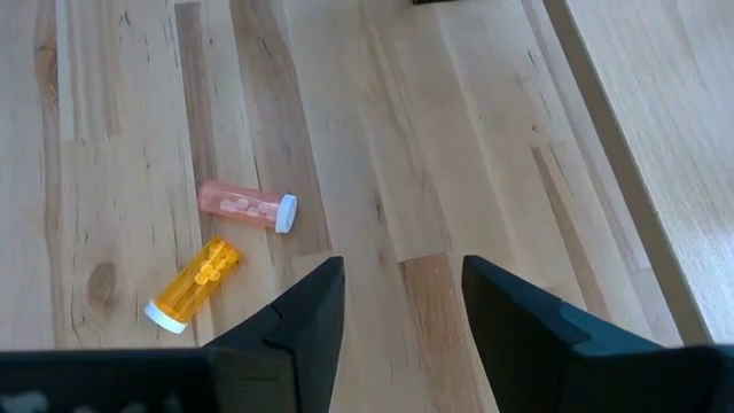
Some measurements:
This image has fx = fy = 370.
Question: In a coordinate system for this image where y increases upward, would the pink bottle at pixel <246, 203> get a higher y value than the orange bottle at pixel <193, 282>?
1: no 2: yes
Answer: 2

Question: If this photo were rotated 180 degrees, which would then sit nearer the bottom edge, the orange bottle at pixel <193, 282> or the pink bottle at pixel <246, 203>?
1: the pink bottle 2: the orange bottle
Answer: 1

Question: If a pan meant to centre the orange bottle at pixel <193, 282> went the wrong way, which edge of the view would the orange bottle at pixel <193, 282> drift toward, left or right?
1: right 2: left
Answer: 2

